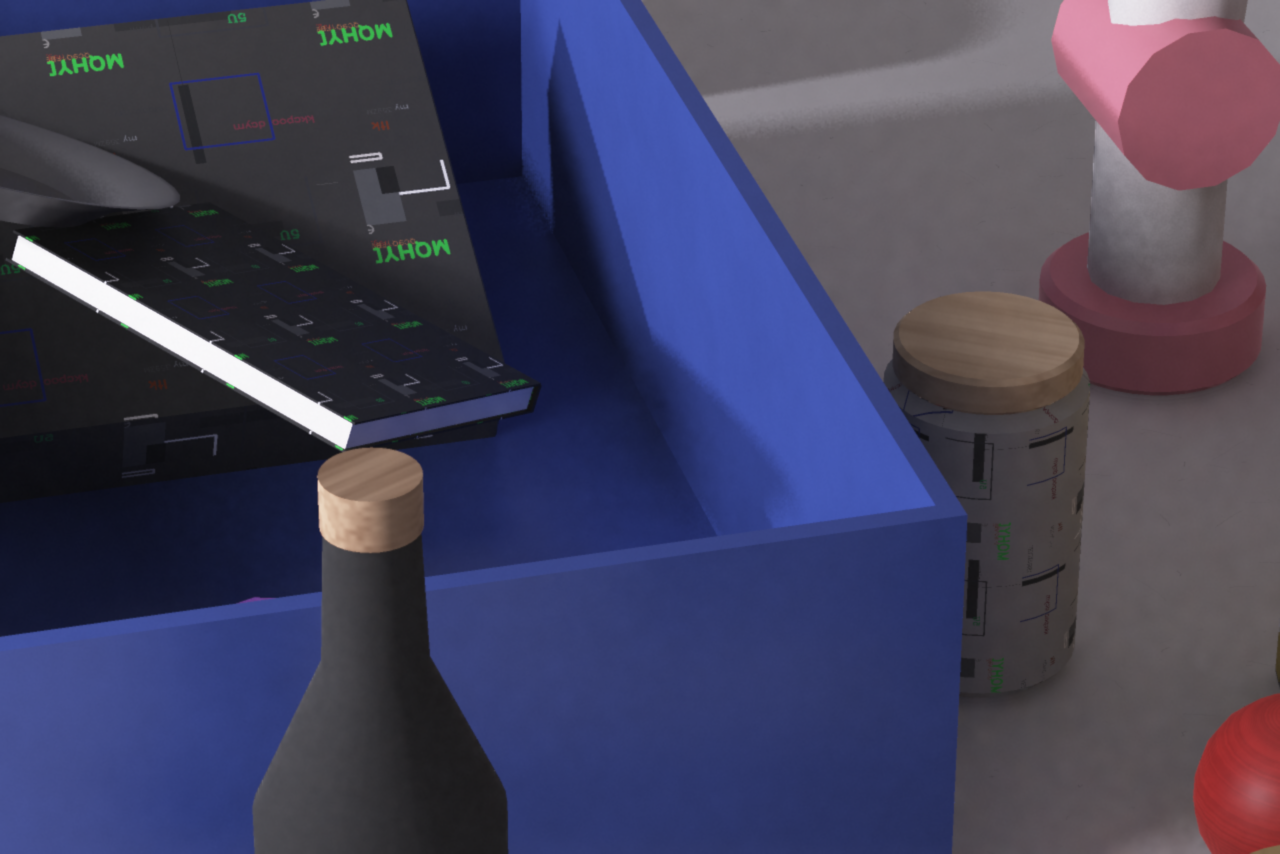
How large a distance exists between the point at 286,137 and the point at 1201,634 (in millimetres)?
440

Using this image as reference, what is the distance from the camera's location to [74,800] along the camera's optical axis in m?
1.530

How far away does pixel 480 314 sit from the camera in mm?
1916

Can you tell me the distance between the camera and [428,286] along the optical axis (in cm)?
192.1

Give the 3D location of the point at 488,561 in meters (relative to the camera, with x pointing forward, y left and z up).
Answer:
(1.856, 0.060, -0.053)

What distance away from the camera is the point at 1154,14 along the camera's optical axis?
1910 millimetres

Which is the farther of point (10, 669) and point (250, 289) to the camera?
point (250, 289)

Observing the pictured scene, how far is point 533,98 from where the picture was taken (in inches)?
82.62

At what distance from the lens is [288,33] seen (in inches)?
78.22

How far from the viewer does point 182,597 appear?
1832 mm

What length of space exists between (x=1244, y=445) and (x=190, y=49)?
0.473 metres

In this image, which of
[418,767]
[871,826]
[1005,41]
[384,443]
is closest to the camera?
[418,767]

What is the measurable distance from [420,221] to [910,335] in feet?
0.933

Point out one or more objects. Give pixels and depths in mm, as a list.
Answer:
- book (276,325): 1808 mm

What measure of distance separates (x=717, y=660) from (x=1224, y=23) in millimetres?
465

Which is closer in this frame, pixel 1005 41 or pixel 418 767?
pixel 418 767

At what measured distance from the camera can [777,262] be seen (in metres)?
1.730

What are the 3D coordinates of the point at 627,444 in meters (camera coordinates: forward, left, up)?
(1.935, 0.005, -0.007)
